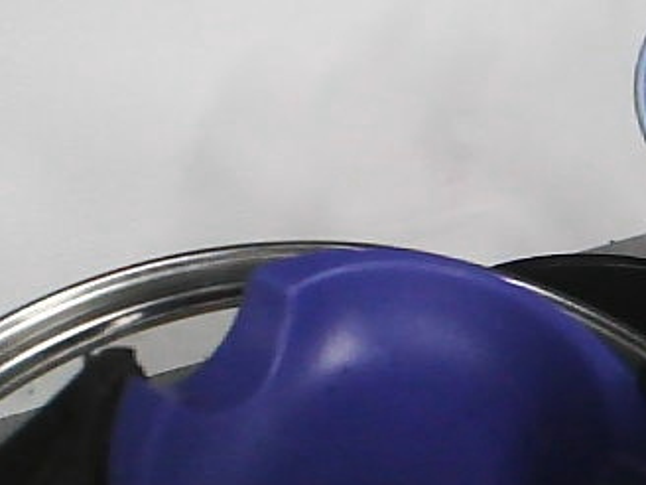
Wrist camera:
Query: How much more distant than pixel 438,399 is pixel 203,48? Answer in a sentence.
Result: Pixel 203,48 sits 34.6 centimeters further back.
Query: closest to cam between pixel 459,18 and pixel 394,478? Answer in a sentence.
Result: Pixel 394,478 is nearer the lens.
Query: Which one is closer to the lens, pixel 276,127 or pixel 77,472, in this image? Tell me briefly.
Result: Looks like pixel 77,472.
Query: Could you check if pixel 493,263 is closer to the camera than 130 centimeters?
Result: yes
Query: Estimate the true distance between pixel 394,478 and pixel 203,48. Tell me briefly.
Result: Looks like 37.8 centimeters.
